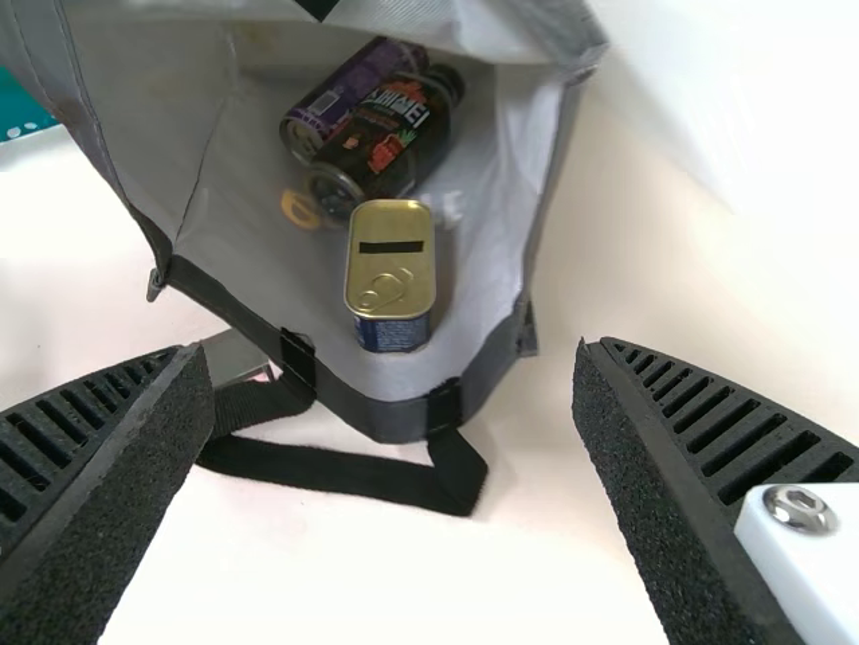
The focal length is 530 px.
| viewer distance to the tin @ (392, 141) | 386 mm. |
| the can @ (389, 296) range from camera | 327 mm. |
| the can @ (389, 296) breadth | 56 mm. |
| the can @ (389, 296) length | 105 mm. |
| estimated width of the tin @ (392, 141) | 75 mm. |
